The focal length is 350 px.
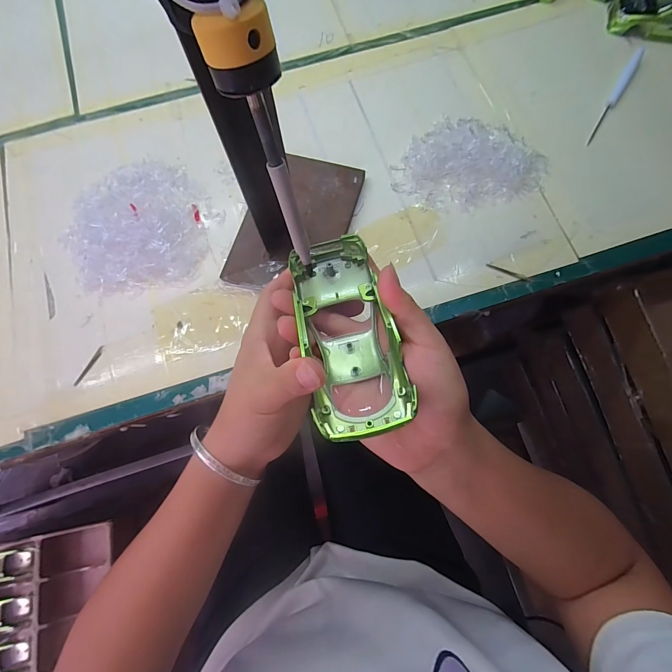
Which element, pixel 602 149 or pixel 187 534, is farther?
pixel 602 149

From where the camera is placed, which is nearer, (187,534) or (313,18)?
(187,534)

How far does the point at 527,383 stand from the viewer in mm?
547

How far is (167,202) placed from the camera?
34.7 cm

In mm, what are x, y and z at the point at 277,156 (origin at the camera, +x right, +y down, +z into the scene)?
(-29, -87, 169)

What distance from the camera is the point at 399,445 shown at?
19.3 cm

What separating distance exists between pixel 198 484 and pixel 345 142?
1.139 ft

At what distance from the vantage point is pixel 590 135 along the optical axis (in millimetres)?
358

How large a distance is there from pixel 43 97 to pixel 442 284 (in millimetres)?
483

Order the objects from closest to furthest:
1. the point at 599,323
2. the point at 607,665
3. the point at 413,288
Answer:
the point at 607,665 < the point at 413,288 < the point at 599,323

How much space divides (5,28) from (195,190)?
34.7cm

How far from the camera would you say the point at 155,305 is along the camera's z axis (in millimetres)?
327

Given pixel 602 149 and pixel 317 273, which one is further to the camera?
pixel 602 149

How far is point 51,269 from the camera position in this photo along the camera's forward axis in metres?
0.336

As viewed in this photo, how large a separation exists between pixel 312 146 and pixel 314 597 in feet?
1.518

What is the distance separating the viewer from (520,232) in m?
0.334

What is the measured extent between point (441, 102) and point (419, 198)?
0.127 meters

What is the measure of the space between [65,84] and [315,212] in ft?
1.110

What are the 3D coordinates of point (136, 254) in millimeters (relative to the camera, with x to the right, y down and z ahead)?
(-189, -78, 327)

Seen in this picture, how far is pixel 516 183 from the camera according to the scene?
34.3cm

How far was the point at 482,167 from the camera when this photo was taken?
34.4cm

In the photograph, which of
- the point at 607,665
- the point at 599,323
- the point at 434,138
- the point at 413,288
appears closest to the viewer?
the point at 607,665

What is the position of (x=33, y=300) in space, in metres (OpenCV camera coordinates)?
(-0.286, -0.034, 0.328)
